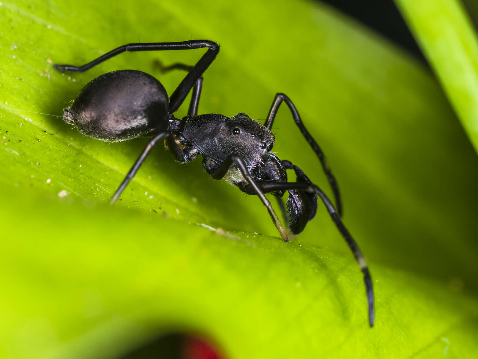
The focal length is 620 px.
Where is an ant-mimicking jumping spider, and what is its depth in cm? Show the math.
Location: (203, 136)
Edge pixels: (54, 66), (370, 277)
Apparent span = √((370 - 54)² + (277 - 66)²) = 380 px
True span ≈ 1.1 cm
Depth = focal length · true span / apparent span = 620 · 1.1 / 380 = 1.8 cm
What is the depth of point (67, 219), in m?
0.011
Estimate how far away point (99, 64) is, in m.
0.018
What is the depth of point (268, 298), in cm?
1.2
